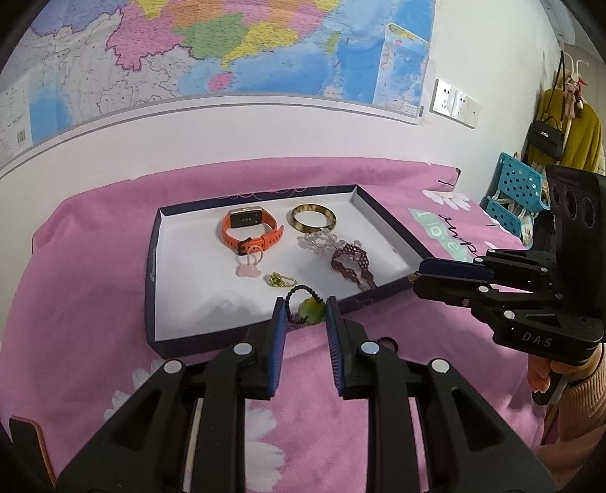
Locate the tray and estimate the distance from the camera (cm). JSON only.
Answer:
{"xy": [153, 243], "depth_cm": 20.9}

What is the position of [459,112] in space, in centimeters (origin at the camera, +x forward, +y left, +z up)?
(45.2, -42.1, 36.1)

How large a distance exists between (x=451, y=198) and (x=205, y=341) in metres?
0.560

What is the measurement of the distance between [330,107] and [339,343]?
0.391 metres

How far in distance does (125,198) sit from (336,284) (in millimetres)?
336

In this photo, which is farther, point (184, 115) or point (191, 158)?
point (191, 158)

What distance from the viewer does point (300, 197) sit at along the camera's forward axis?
332 millimetres

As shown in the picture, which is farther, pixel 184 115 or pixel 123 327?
pixel 184 115

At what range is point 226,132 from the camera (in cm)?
31.9

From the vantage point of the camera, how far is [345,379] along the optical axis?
69 mm

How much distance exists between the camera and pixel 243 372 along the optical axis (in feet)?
0.235

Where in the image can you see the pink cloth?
(83, 288)

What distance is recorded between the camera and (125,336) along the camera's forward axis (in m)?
0.153

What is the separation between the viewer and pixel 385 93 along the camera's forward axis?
1.204 feet

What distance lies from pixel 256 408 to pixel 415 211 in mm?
372

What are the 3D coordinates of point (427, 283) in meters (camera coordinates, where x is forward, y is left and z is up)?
(0.140, -0.082, -0.026)

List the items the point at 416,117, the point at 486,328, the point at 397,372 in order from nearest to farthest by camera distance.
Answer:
the point at 397,372
the point at 486,328
the point at 416,117

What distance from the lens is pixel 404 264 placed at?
27.7cm

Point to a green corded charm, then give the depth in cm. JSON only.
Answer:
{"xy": [310, 308], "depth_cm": 12.1}

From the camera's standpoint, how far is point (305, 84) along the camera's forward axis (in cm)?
31.3
